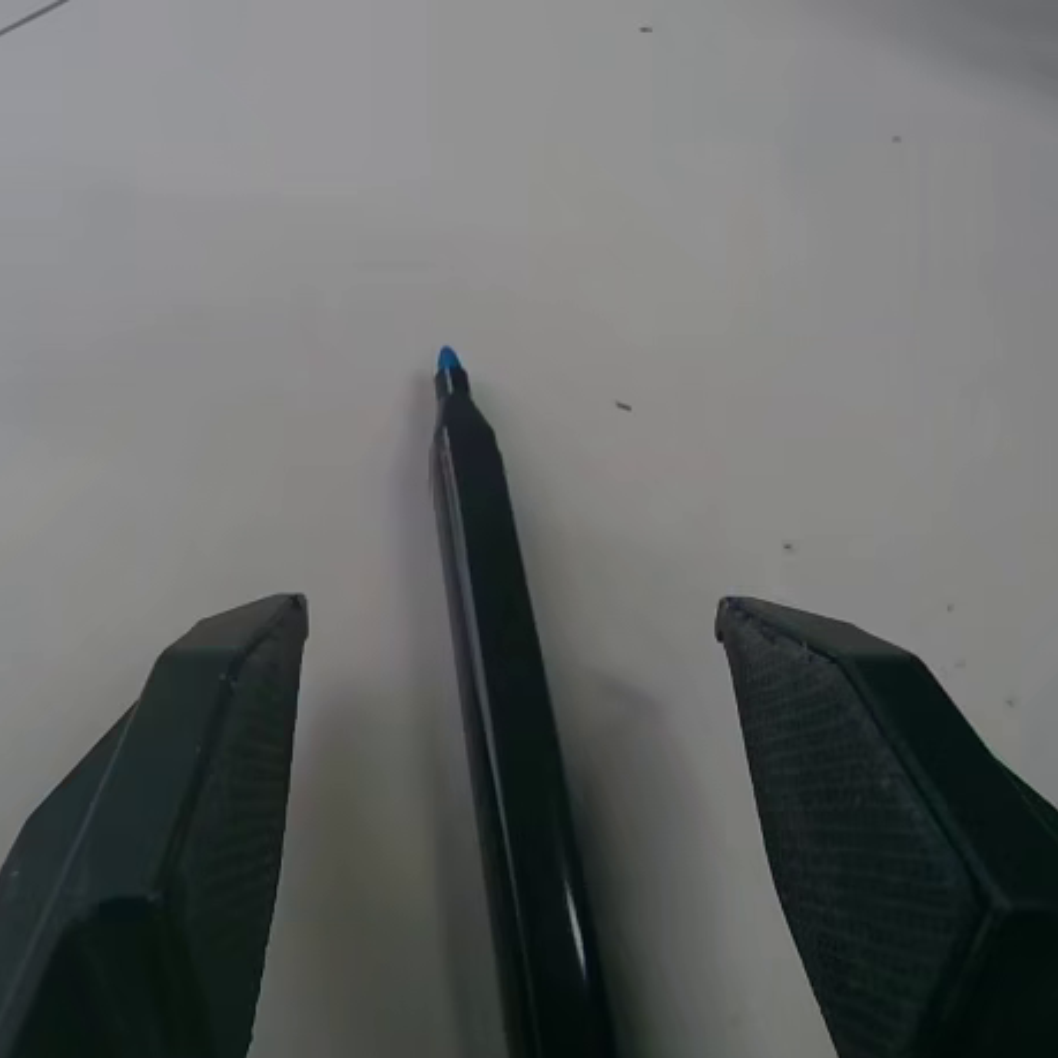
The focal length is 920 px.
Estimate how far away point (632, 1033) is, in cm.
9.2
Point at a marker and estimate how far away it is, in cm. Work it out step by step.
Pixel: (505, 759)
Opposite edges: (465, 739), (554, 723)
Apparent span = sqrt((554 - 465)^2 + (739 - 723)^2) = 90 px
Real span ≈ 1.0 cm
Depth = focal length * real span / apparent span = 920 * 1.0 / 90 = 10.2 cm
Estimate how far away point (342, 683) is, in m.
0.110
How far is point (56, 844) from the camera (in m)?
0.063
